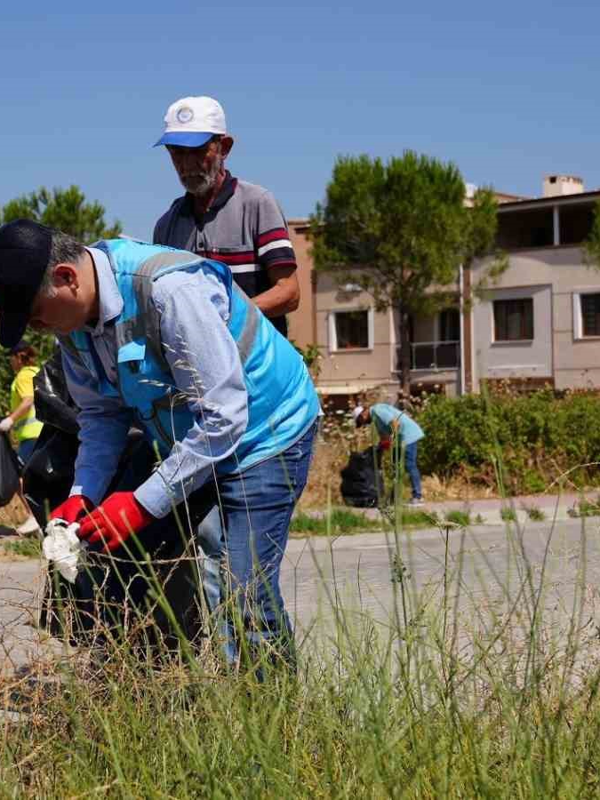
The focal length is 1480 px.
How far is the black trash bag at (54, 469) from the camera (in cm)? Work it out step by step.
Edges: (71, 433), (41, 527)
Real size ≈ 33.5 cm
Size in pixels = √((71 − 41)² + (527 − 433)²) = 99 px
Distance from the camera = focal length × real size / size in pixels = 1480 × 33.5 / 99 = 500.8 cm
